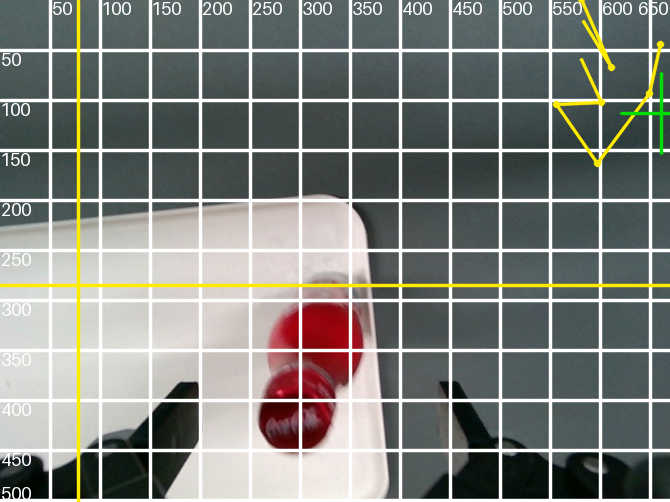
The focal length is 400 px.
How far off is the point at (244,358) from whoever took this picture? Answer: 32.6 centimetres
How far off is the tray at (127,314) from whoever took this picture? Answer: 32.2 centimetres
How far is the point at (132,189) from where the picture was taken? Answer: 31.4 centimetres
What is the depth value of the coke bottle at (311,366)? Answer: 17.0 centimetres
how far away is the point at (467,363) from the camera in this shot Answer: 33.1 centimetres
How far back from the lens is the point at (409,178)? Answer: 31.6 centimetres
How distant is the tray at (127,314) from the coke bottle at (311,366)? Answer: 22.0 centimetres
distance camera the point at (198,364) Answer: 32.6 centimetres
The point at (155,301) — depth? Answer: 32.1 centimetres
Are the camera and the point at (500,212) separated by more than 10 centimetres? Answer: Yes
